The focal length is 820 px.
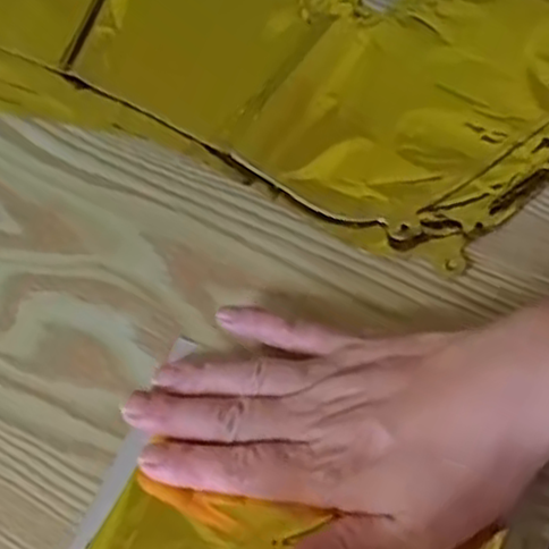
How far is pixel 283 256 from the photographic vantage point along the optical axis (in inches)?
15.68

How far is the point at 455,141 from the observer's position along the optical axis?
1.392 feet

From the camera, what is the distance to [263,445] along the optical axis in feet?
1.066

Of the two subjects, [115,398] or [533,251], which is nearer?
[115,398]

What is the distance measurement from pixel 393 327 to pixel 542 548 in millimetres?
110

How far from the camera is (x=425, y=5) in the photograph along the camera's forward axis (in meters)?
0.480

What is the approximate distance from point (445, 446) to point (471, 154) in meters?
0.180

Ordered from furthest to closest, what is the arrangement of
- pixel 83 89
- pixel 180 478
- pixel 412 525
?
pixel 83 89 → pixel 180 478 → pixel 412 525

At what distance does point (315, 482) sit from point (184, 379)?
0.075 meters

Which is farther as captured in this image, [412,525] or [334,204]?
[334,204]

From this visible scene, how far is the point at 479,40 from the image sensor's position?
1.537ft

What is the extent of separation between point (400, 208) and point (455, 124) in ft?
0.208

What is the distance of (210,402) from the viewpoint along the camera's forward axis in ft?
1.121

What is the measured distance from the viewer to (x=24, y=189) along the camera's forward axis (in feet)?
1.389

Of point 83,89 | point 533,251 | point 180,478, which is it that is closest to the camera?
point 180,478

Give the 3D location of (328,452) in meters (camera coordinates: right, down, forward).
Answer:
(0.020, 0.067, 0.313)

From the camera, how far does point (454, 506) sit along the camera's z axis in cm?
29.7

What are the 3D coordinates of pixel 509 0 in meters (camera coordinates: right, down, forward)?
(0.140, -0.163, 0.481)

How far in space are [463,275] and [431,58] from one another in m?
0.143

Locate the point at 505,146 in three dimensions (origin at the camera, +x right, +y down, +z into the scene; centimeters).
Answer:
(12.0, -6.6, 42.4)

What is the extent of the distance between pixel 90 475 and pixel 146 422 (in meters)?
0.032

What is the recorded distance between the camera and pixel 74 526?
33.3 centimetres

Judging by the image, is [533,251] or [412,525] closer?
[412,525]
